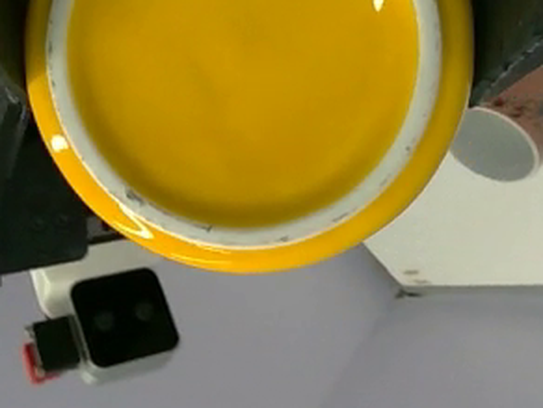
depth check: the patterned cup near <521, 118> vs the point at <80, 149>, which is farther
the patterned cup near <521, 118>
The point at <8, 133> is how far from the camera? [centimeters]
20 centimeters
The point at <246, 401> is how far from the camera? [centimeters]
97 centimeters
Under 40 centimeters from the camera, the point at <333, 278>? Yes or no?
no
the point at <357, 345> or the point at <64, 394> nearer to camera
the point at <64, 394>
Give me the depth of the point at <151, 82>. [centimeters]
13 centimeters
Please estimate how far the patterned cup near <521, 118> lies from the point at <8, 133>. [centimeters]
43 centimeters
